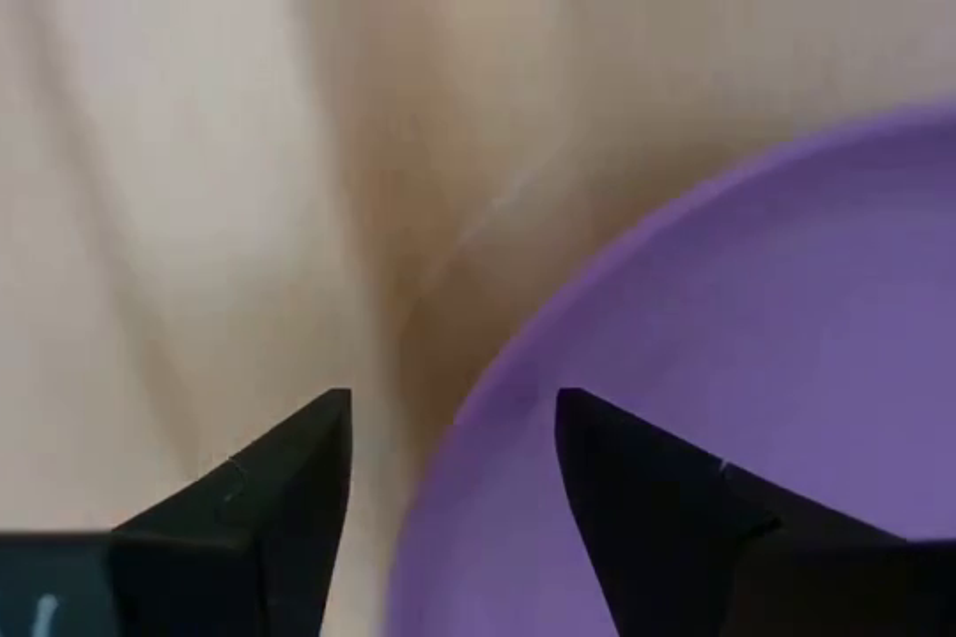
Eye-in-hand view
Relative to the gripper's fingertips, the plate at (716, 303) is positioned 5.3cm right, 2.0cm up and 1.3cm forward.
